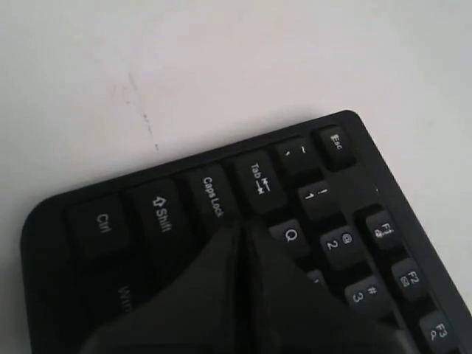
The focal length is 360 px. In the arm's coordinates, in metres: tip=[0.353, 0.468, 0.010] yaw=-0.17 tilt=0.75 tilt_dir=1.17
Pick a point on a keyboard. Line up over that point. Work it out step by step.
Keyboard: pixel (159, 214)
Where the gripper would land: (225, 270)
Error right in the image ≈ -0.027 m
Error up in the image ≈ 0.016 m
Image right, in the arm's axes = (cos(yaw), sin(yaw)) = (cos(-0.17), sin(-0.17)) = (0.986, -0.169)
Image up, in the arm's axes = (-sin(yaw), cos(yaw)) = (0.169, 0.986)
Move = error right * image right + error up * image up = -0.027 * (0.986, -0.169) + 0.016 * (0.169, 0.986) = (-0.024, 0.020) m
Target = tip + move = (0.353, 0.468) + (-0.024, 0.020) = (0.329, 0.488) m
Distance to move = sqrt((-0.024)^2 + 0.020^2) = 0.031 m
Already lined up (within 0.02 m)? 0.031 >= 0.02, so no
